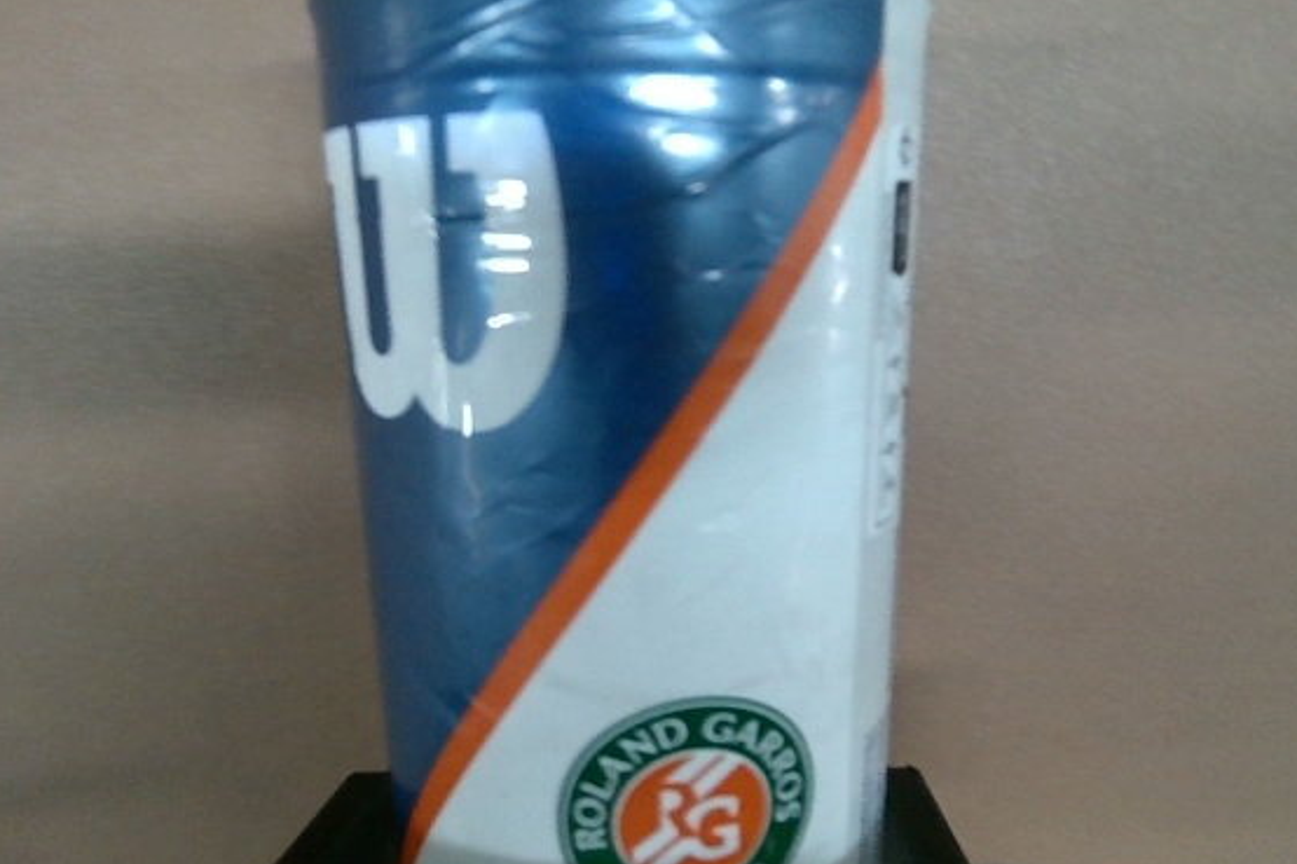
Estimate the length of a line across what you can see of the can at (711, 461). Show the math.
True size ≈ 6.6 cm
Opposite edges: (361, 461), (900, 461)
Size in pixels = 900 - 361 = 539 px
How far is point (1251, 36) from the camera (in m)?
0.149
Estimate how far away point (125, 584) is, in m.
0.162
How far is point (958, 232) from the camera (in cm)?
15.5
